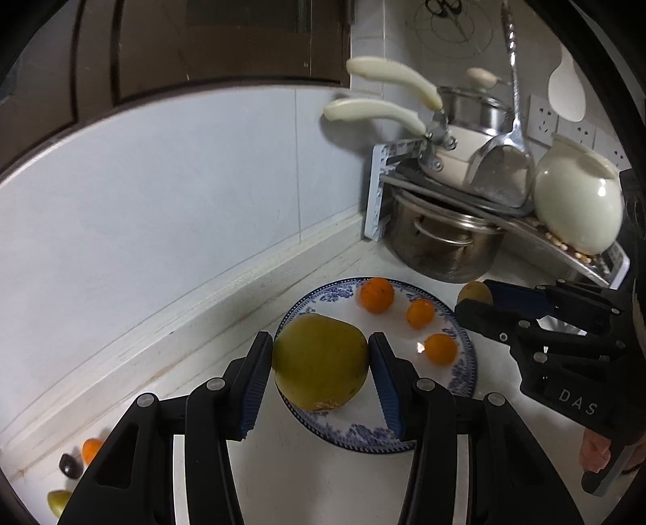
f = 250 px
Estimate the large green round fruit near (319, 362)'s real width, not how big it looks in the image.
[A] 2 centimetres
[B] 4 centimetres
Answer: [B] 4 centimetres
I'd like to know which is nearer the camera: the large green round fruit near (319, 362) or the plate near (357, 427).
[A] the plate
[B] the large green round fruit
Answer: [B] the large green round fruit
